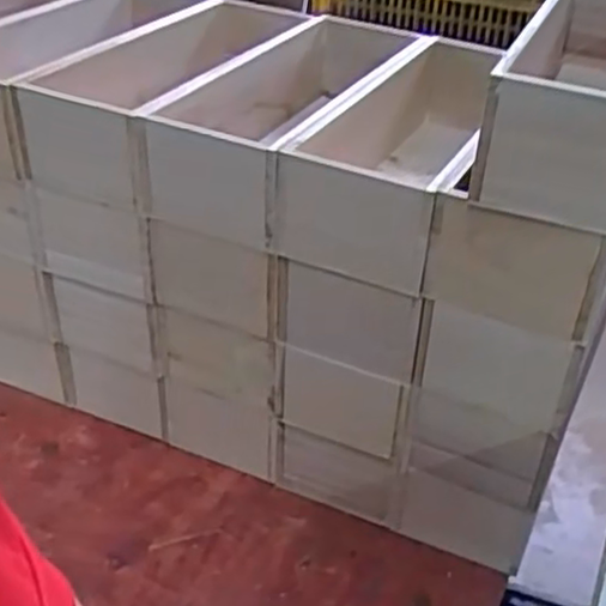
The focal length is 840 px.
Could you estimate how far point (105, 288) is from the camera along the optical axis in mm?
803

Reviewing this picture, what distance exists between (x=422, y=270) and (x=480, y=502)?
0.742ft

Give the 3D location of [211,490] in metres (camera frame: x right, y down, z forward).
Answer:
(-0.093, 0.191, 0.847)

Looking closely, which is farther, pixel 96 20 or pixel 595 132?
pixel 96 20

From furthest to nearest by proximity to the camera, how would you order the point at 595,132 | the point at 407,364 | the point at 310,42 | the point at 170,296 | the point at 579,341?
the point at 310,42
the point at 170,296
the point at 407,364
the point at 579,341
the point at 595,132

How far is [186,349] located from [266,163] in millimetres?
238

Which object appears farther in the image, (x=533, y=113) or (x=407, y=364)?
(x=407, y=364)

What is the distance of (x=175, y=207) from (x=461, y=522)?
1.236 feet

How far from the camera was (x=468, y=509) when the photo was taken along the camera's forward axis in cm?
73.2

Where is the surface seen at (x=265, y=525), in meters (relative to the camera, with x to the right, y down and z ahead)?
(-0.037, 0.215, 0.800)

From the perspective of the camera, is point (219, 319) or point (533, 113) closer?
point (533, 113)

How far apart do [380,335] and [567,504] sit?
935mm

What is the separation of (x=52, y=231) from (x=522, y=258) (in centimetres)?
44.1

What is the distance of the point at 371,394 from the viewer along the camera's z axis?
72.5 cm

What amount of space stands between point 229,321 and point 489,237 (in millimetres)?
265

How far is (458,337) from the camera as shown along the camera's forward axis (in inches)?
25.66

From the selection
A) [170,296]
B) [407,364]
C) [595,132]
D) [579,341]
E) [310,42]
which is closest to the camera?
[595,132]

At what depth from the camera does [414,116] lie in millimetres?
905

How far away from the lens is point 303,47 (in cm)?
87.5

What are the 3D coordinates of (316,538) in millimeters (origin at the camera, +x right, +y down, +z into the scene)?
(13, 225, 789)

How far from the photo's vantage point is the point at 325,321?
2.306 ft

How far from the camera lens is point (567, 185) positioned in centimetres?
54.0

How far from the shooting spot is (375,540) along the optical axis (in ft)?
2.598
